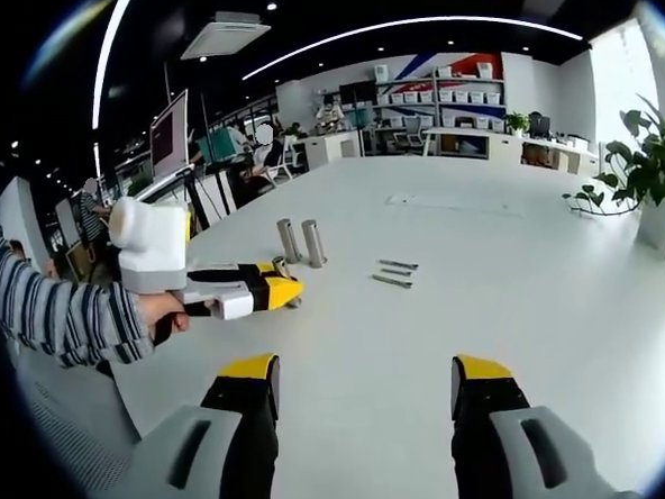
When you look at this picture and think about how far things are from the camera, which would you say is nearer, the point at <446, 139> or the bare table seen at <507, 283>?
The bare table seen at <507, 283>
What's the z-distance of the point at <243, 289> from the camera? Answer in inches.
8.0 in
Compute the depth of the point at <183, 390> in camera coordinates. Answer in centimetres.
17.9 cm
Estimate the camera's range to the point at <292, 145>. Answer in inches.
142.7 in
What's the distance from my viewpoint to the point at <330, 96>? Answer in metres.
4.950 m
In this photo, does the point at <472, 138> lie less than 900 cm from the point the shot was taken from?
Yes
